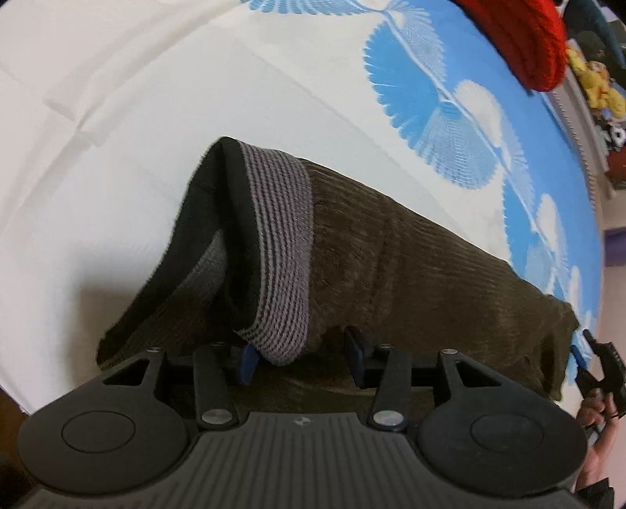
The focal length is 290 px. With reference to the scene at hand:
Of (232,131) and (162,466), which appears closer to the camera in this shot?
(162,466)

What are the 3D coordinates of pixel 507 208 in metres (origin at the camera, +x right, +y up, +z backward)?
(0.318, 0.082, -0.373)

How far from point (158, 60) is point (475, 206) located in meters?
0.39

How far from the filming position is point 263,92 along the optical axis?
0.21m

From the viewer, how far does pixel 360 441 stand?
5.2 cm

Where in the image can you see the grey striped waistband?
[282,251]

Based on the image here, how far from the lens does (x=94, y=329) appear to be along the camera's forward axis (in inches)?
6.01

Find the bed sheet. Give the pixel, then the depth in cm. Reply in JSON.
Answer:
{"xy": [117, 118], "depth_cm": 16.3}

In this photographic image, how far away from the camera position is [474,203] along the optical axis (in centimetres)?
32.8

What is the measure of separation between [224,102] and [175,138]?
50mm

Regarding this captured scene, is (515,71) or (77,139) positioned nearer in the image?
(77,139)

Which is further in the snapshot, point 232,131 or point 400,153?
point 400,153

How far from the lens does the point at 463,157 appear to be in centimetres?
32.7

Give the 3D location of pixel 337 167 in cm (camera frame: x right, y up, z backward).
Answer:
(2.8, 7.9, -23.9)

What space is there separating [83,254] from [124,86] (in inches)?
5.20

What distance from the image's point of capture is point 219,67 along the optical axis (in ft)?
0.65

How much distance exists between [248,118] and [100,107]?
0.398 ft

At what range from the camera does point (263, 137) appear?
0.693 feet

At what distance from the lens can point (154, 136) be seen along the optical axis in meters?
0.18
